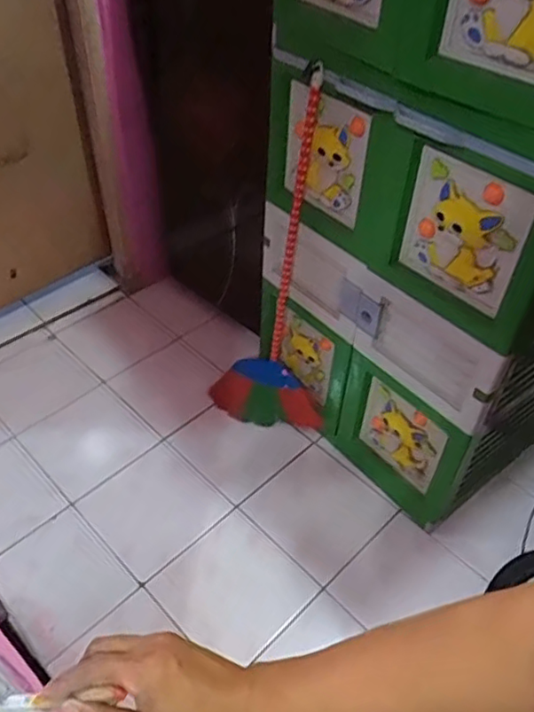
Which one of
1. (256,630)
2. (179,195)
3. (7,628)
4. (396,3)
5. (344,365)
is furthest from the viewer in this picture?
(179,195)

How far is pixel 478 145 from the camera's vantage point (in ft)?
3.01

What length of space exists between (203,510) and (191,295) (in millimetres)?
794

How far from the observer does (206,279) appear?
2002 millimetres

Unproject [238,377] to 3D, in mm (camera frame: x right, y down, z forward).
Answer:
(-79, 58, 1647)

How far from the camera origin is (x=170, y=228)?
1967mm

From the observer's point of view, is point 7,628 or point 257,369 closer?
point 7,628

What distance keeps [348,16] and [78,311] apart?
1.35 metres

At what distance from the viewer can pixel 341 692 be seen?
418 millimetres

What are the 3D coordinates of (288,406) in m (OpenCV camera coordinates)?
(0.060, 0.140, 1.660)

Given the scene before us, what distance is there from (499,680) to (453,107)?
2.644 feet

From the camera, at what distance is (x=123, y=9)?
5.097 ft

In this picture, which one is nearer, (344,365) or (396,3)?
(396,3)

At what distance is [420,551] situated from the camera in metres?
1.47

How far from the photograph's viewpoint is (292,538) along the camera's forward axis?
1.49 m

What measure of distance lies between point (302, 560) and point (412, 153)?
95.3 centimetres

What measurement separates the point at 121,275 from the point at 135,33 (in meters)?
0.77

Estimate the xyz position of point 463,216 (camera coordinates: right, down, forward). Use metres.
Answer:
(0.334, -0.237, 1.021)

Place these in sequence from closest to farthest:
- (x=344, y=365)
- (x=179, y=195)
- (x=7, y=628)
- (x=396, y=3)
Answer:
(x=7, y=628), (x=396, y=3), (x=344, y=365), (x=179, y=195)

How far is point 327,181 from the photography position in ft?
4.08

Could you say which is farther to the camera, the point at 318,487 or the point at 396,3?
the point at 318,487

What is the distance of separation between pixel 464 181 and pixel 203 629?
1038 millimetres

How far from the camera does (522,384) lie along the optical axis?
1.35m
